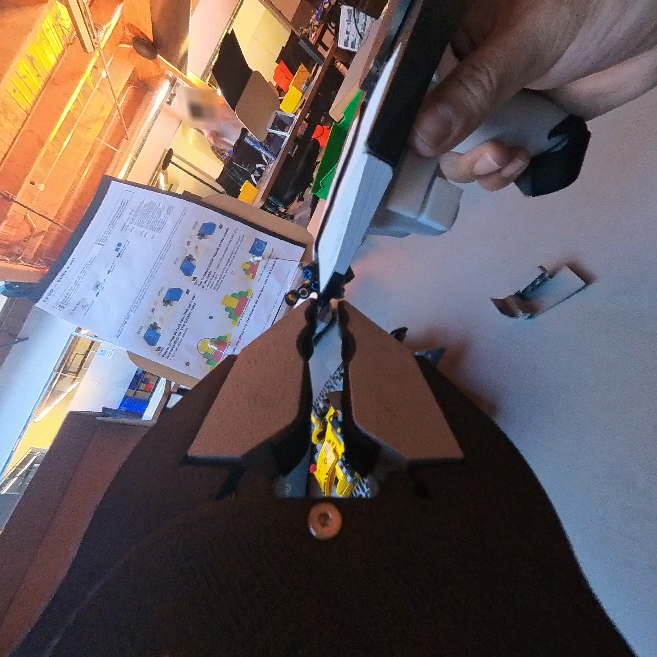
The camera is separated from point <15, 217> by 406.2 cm.
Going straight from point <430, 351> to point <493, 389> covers 5.5 cm.
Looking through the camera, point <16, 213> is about 408.2 cm away.
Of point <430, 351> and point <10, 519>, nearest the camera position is point <430, 351>.
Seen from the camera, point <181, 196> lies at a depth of 51.0 cm.
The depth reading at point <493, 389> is 21.9 cm.
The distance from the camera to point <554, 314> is 20.6 cm.
